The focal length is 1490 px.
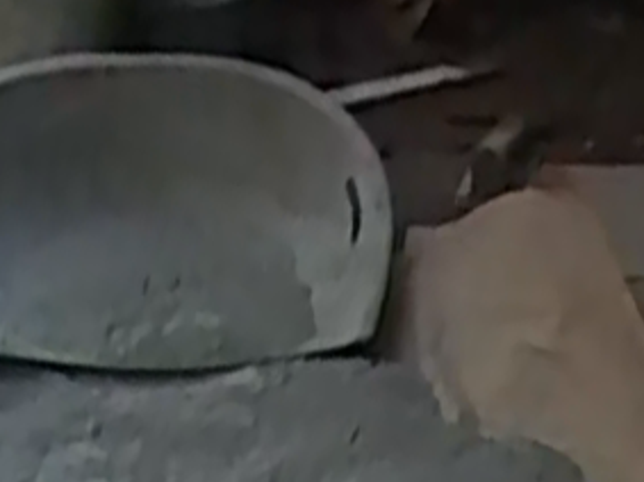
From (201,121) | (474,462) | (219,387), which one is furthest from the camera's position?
(201,121)

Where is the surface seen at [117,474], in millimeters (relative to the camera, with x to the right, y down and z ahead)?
(-147, 168, 1083)

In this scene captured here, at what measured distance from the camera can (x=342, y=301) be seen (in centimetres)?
131.2

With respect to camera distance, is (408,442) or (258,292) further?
(258,292)

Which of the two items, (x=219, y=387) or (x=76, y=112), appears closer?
(x=219, y=387)

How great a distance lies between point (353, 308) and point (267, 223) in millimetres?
221

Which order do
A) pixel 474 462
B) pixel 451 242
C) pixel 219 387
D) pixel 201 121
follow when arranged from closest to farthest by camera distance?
pixel 474 462 < pixel 219 387 < pixel 451 242 < pixel 201 121

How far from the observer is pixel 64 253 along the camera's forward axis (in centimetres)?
137.9

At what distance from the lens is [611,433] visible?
112.4 cm

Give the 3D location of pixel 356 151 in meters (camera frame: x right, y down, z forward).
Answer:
(0.032, -0.083, 1.381)

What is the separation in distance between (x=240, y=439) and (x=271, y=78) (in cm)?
45.7

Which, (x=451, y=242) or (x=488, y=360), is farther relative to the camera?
(x=451, y=242)

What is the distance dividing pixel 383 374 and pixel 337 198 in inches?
10.09

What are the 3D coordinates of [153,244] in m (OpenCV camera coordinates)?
(-0.151, 0.003, 1.359)

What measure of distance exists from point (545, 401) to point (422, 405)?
9.8cm

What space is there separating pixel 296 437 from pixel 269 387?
0.087 metres

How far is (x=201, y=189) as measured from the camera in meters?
1.449

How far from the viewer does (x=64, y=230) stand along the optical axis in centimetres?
139.1

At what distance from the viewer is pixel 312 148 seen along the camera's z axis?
1415 millimetres

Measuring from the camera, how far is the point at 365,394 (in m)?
1.175

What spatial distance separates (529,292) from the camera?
1.238 m

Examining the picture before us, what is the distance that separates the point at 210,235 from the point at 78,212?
0.136 meters

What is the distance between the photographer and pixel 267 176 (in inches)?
57.19
